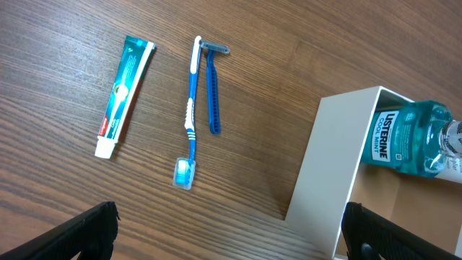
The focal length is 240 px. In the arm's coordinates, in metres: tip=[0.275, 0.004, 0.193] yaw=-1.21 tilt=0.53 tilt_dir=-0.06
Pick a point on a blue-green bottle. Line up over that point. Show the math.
Blue-green bottle: at (414, 136)
Where the gripper would land: (192, 161)
Error right in the image ≈ 0.203 m
Error up in the image ≈ 0.034 m
Image right, in the arm's axes = (cos(yaw), sin(yaw)) = (cos(-1.21), sin(-1.21)) = (0.353, -0.936)
Image up, in the arm's axes = (-sin(yaw), cos(yaw)) = (0.936, 0.353)
Move = error right · image right + error up · image up = 0.203 · (0.353, -0.936) + 0.034 · (0.936, 0.353) = (0.103, -0.178) m
New position = tip + move = (0.275, 0.004) + (0.103, -0.178) = (0.378, -0.174) m
Length of the move = √(0.103² + (-0.178)²) = 0.206 m
Lined up to begin with (within 0.02 m)? 0.206 ≥ 0.02, so no
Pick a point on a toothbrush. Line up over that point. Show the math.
Toothbrush: at (185, 167)
Where the gripper would land: (192, 161)
Error right in the image ≈ -0.008 m
Error up in the image ≈ -0.007 m
Image right, in the arm's axes = (cos(yaw), sin(yaw)) = (cos(-1.21), sin(-1.21)) = (0.353, -0.936)
Image up, in the arm's axes = (-sin(yaw), cos(yaw)) = (0.936, 0.353)
Move = error right · image right + error up · image up = -0.008 · (0.353, -0.936) + (-0.007) · (0.936, 0.353) = (-0.009, 0.005) m
New position = tip + move = (0.275, 0.004) + (-0.009, 0.005) = (0.266, 0.009) m
Length of the move = √((-0.009)² + 0.005²) = 0.010 m
Lined up to begin with (within 0.02 m)? 0.010 < 0.02, so yes
